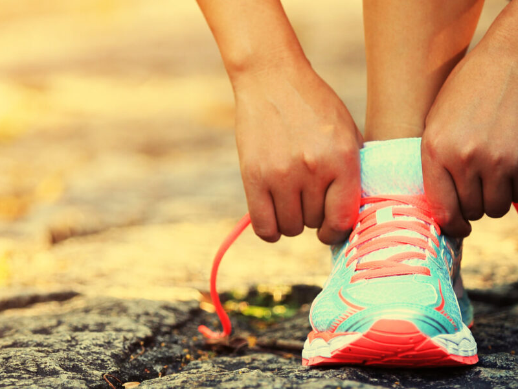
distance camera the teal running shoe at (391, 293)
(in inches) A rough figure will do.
23 in

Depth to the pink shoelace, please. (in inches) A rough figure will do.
24 in

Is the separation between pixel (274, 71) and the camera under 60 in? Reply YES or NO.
YES

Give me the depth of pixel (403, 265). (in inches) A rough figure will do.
24 in

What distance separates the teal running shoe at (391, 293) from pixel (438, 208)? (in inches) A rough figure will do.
3 in

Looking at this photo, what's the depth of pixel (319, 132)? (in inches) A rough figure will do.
25 in

